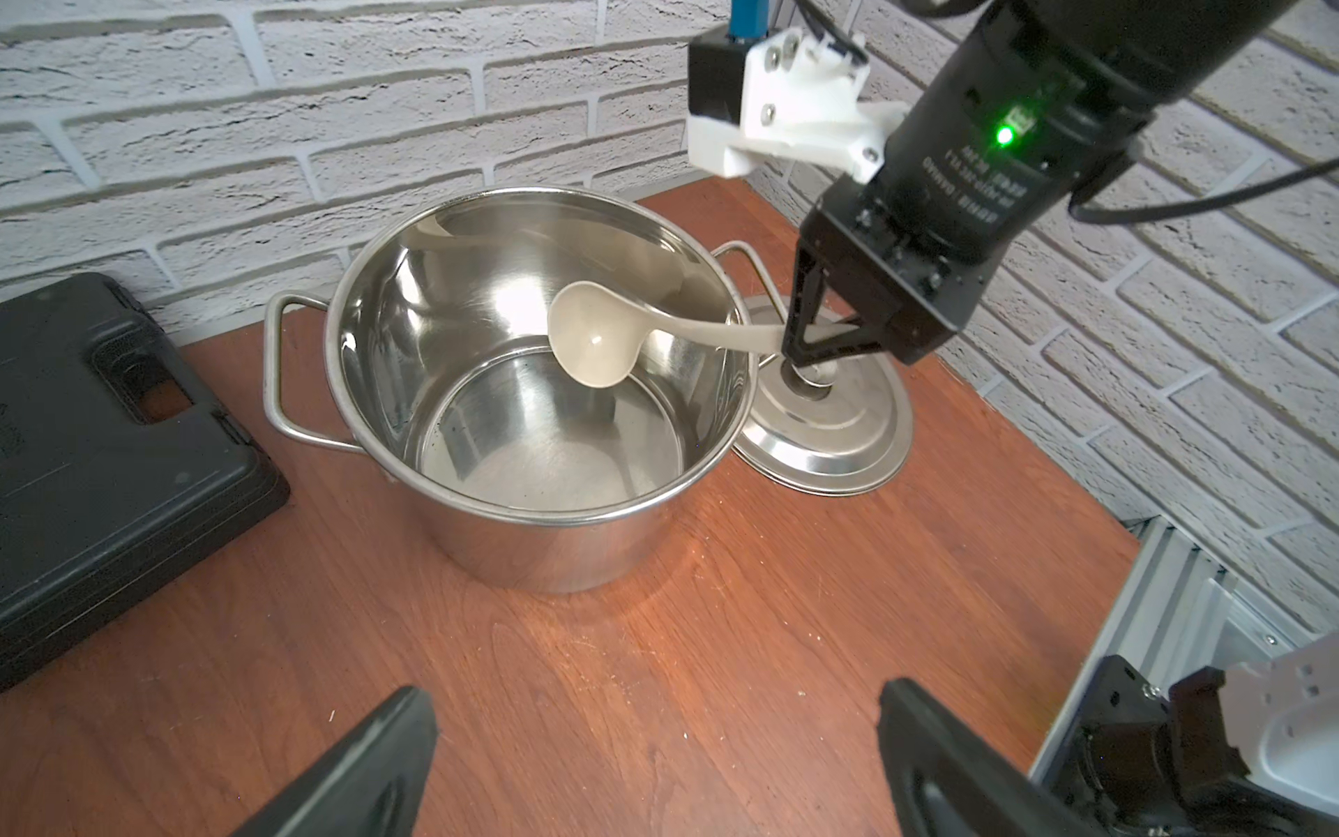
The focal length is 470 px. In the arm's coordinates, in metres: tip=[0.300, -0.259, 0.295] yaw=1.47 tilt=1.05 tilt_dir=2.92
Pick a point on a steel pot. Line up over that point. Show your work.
Steel pot: pixel (541, 469)
Spot straight below the gripper: (575, 734)
Error right in the picture ≈ -0.048 m
Error up in the picture ≈ 0.188 m
Picture right, in the arm's axes = (cos(yaw), sin(yaw)) = (cos(1.47), sin(1.47)) = (0.101, 0.995)
Picture up, in the arm's axes = (-sin(yaw), cos(yaw)) = (-0.995, 0.101)
Move = error right · picture right + error up · picture up = -0.048 · (0.101, 0.995) + 0.188 · (-0.995, 0.101) = (-0.192, -0.029) m
New position = tip + move = (0.300, -0.259) + (-0.192, -0.029) = (0.108, -0.288) m
Distance to move = √((-0.192)² + (-0.029)²) = 0.194 m
Lined up before the move (within 0.02 m)? 0.194 ≥ 0.02, so no
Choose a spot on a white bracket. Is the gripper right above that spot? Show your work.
White bracket: pixel (806, 120)
Spot straight below the gripper: (575, 734)
Error right in the picture ≈ 0.057 m
Error up in the picture ≈ 0.194 m
Picture right, in the arm's axes = (cos(yaw), sin(yaw)) = (cos(1.47), sin(1.47)) = (0.101, 0.995)
Picture up, in the arm's axes = (-sin(yaw), cos(yaw)) = (-0.995, 0.101)
Move = error right · picture right + error up · picture up = 0.057 · (0.101, 0.995) + 0.194 · (-0.995, 0.101) = (-0.187, 0.076) m
New position = tip + move = (0.300, -0.259) + (-0.187, 0.076) = (0.113, -0.183) m
Distance to move = √((-0.187)² + 0.076²) = 0.202 m
Lined up (within 0.02 m)? 0.202 ≥ 0.02, so no
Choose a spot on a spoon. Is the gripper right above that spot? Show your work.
Spoon: pixel (602, 323)
Spot straight below the gripper: (575, 734)
Error right in the picture ≈ -0.011 m, ignoring height (the point only appears right of the landing spot because of the viewpoint)
Error up in the picture ≈ 0.244 m
Picture right, in the arm's axes = (cos(yaw), sin(yaw)) = (cos(1.47), sin(1.47)) = (0.101, 0.995)
Picture up, in the arm's axes = (-sin(yaw), cos(yaw)) = (-0.995, 0.101)
Move = error right · picture right + error up · picture up = -0.011 · (0.101, 0.995) + 0.244 · (-0.995, 0.101) = (-0.244, 0.014) m
New position = tip + move = (0.300, -0.259) + (-0.244, 0.014) = (0.056, -0.245) m
Distance to move = √((-0.244)² + 0.014²) = 0.244 m
Lined up (within 0.02 m)? 0.244 ≥ 0.02, so no
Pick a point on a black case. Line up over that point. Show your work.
Black case: pixel (132, 483)
Spot straight below the gripper: (575, 734)
Error right in the picture ≈ -0.297 m
Error up in the picture ≈ 0.126 m
Picture right, in the arm's axes = (cos(yaw), sin(yaw)) = (cos(1.47), sin(1.47)) = (0.101, 0.995)
Picture up, in the arm's axes = (-sin(yaw), cos(yaw)) = (-0.995, 0.101)
Move = error right · picture right + error up · picture up = -0.297 · (0.101, 0.995) + 0.126 · (-0.995, 0.101) = (-0.155, -0.283) m
New position = tip + move = (0.300, -0.259) + (-0.155, -0.283) = (0.145, -0.542) m
Distance to move = √((-0.155)² + (-0.283)²) = 0.323 m
Lined up before the move (within 0.02 m)? 0.323 ≥ 0.02, so no
